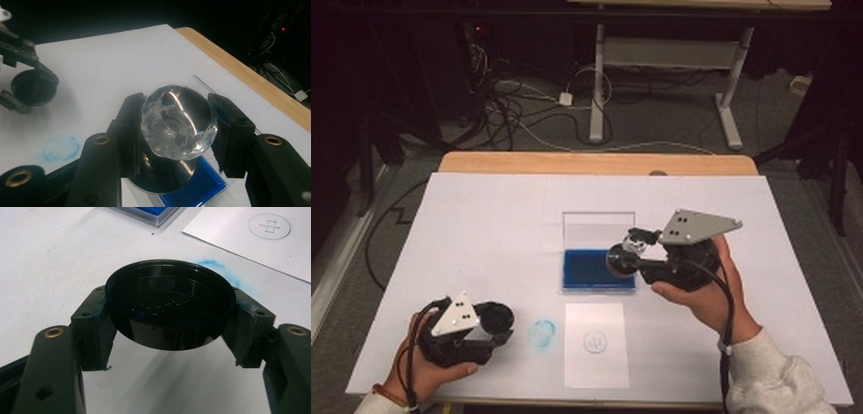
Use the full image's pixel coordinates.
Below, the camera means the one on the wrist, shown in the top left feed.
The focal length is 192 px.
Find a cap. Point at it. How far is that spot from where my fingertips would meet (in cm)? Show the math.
Where the fingertips would meet: pixel (174, 115), depth ≈ 11.2 cm
Cap: pixel (33, 87), depth ≈ 26.5 cm
Forward = object depth − fingertip depth = 26.5 − 11.2 = 15.3 cm
Right of the fingertips ≈ -18.5 cm
Down from the fingertips ≈ -2.9 cm
Distance = √(forward² + right² + down²) = √(15.3² + (-18.5)² + (-2.9)²) = 24.2 cm
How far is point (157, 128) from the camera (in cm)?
8.5
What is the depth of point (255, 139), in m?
0.072
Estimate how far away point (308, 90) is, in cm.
155.1
